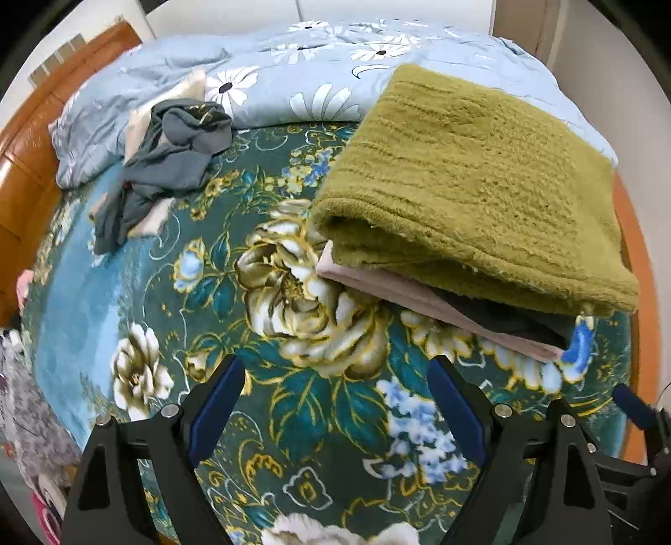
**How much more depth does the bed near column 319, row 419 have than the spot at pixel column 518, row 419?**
Something like 185 mm.

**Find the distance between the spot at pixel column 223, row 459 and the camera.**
Looks like 237 mm.

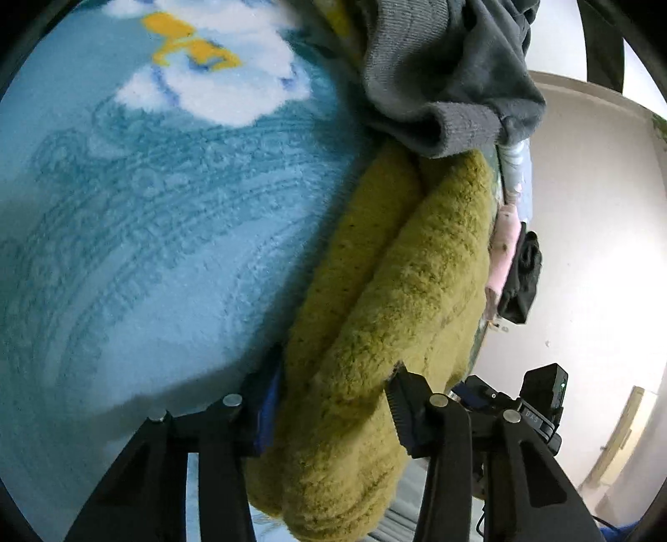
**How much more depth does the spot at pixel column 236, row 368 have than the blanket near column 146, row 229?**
Something like 74 mm.

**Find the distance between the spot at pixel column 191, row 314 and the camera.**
Looks like 175 mm.

